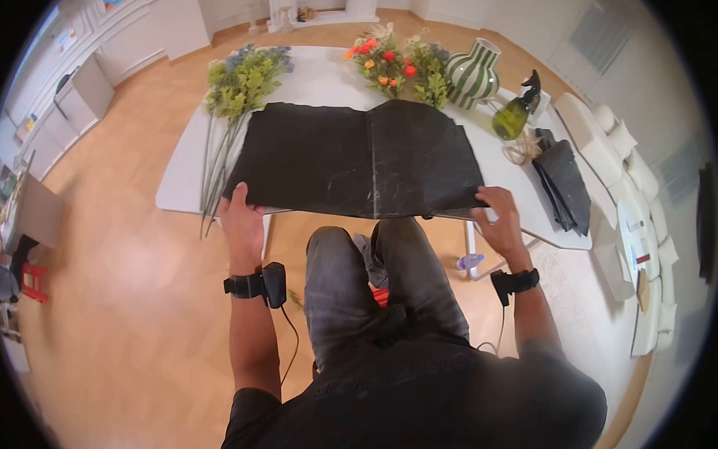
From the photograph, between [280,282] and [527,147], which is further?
[527,147]

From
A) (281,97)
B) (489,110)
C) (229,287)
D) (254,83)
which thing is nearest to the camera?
(229,287)

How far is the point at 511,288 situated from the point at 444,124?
38.0 cm

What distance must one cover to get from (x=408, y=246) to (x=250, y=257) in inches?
12.99

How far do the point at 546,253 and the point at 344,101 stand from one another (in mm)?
1666

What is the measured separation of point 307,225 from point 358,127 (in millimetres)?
769

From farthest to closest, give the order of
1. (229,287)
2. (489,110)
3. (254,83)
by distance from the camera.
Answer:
(489,110) > (254,83) > (229,287)

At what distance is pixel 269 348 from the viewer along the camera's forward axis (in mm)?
332

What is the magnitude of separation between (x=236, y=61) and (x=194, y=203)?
15.90 inches

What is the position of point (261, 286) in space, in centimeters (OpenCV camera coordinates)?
(-15.0, 9.6, 33.8)

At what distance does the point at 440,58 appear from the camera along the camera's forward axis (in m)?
0.50

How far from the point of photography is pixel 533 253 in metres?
1.26

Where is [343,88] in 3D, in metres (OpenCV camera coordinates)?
(-0.037, -0.335, 0.519)

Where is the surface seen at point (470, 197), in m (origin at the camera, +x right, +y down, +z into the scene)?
(0.219, -0.053, 0.431)

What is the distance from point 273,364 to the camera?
1.088ft

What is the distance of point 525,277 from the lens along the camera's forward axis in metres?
0.34

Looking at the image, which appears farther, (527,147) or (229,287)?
(527,147)

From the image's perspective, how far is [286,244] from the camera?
111.1 centimetres

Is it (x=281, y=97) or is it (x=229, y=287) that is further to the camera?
(x=281, y=97)

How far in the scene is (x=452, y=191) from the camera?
16.67 inches

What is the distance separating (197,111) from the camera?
1.470 feet

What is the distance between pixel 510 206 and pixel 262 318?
0.47m

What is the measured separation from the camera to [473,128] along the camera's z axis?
21.15 inches
